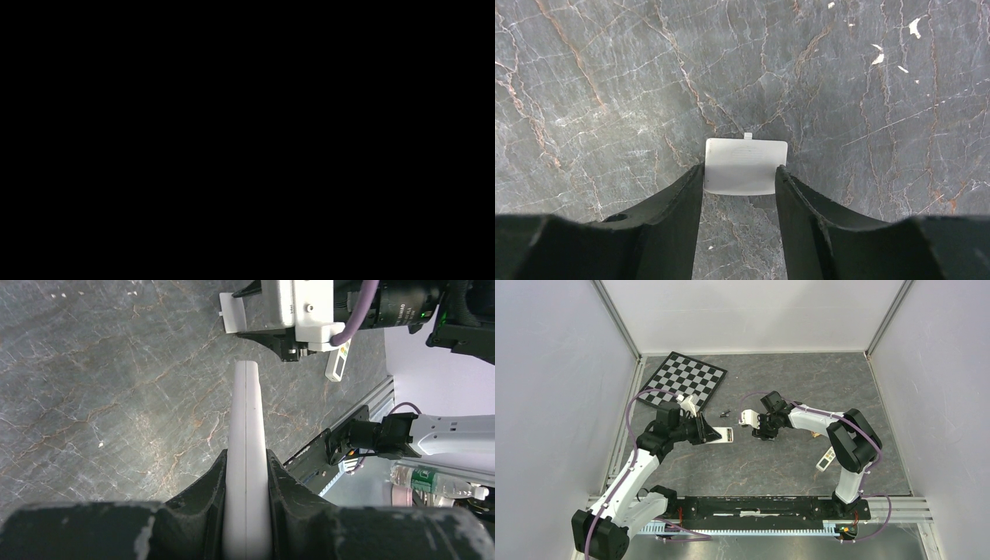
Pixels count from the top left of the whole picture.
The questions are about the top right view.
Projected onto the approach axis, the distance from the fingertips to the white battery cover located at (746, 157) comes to 6 millimetres.
